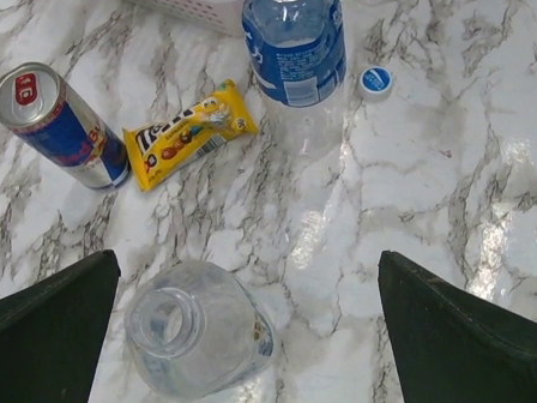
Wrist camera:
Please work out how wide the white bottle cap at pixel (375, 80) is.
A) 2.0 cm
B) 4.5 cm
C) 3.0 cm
C

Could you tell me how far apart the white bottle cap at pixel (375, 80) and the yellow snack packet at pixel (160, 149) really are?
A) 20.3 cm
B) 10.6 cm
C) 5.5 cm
A

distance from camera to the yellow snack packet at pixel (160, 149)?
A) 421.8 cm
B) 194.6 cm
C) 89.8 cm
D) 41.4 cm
D

